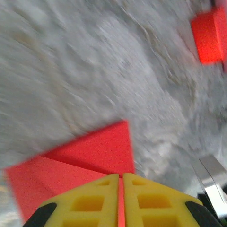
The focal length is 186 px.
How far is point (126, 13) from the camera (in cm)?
15.8
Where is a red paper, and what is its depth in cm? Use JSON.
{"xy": [96, 151], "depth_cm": 14.7}
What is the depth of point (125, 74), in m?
0.16
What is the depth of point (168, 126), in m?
0.21
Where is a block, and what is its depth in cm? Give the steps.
Position in the image: (209, 35)
Endpoints: (206, 12), (216, 63)
Apparent size = sqrt((216 - 206)^2 + (63 - 12)^2) = 52 px
True size: about 6.3 cm
Distance from the camera = focal length * true size / apparent size = 186 * 6.3 / 52 = 22.5 cm
